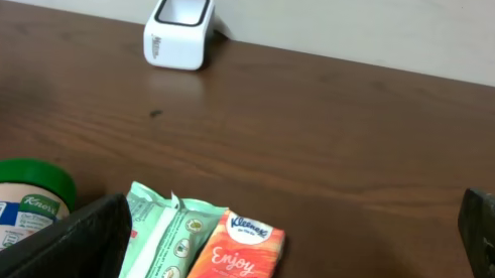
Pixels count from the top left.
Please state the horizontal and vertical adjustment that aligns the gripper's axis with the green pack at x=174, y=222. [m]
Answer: Go 0.085 m left and 0.110 m down.
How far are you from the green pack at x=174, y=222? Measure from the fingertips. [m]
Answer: roughly 0.176 m
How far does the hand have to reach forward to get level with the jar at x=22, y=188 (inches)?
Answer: Still 3.7 in.
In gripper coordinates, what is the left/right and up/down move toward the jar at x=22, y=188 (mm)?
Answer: Go 172 mm left and 67 mm down.
